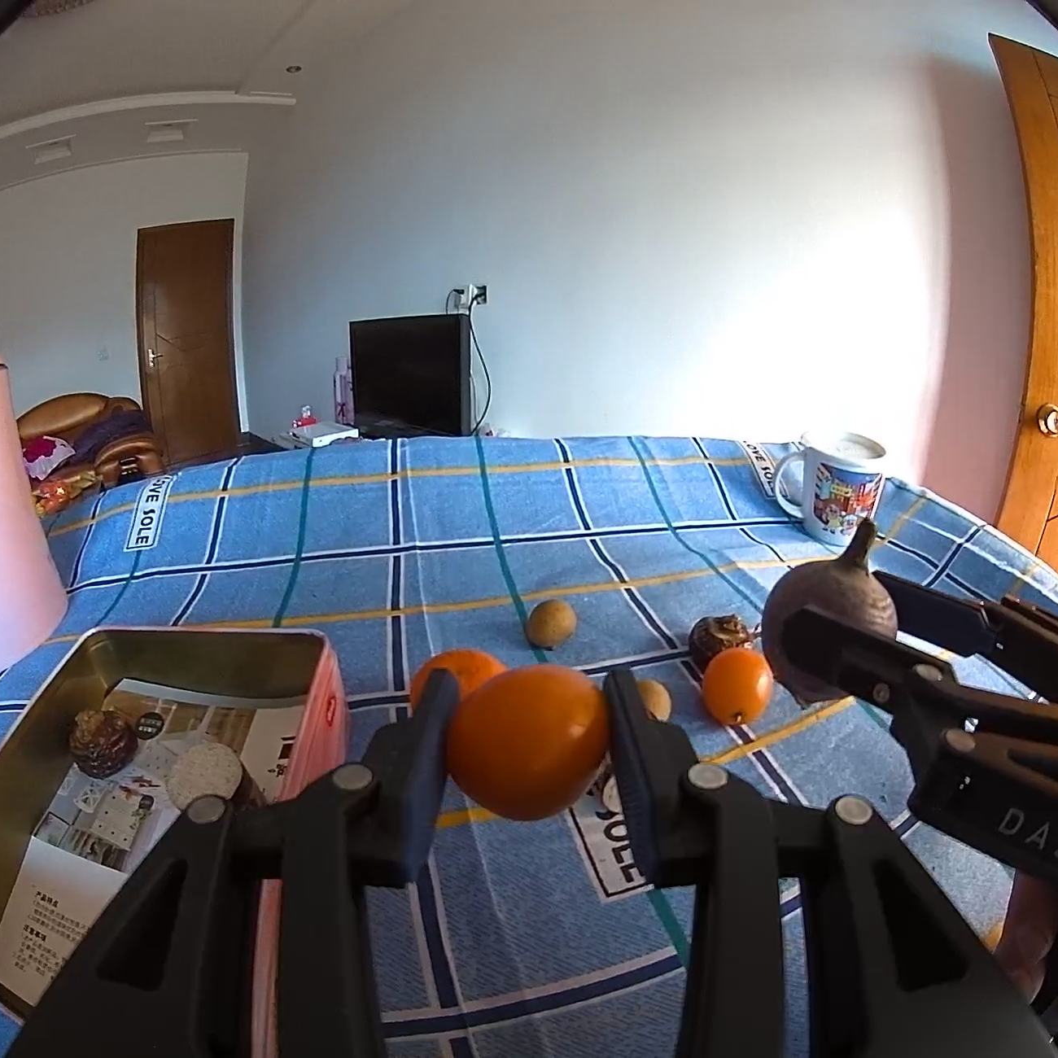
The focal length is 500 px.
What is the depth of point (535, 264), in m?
1.403
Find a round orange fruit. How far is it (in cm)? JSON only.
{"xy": [527, 736], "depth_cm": 9.2}
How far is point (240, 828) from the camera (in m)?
0.063
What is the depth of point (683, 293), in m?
1.134
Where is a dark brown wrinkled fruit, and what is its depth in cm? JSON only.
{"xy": [713, 633], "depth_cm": 25.7}
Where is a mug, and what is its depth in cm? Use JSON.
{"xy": [839, 465], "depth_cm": 38.2}
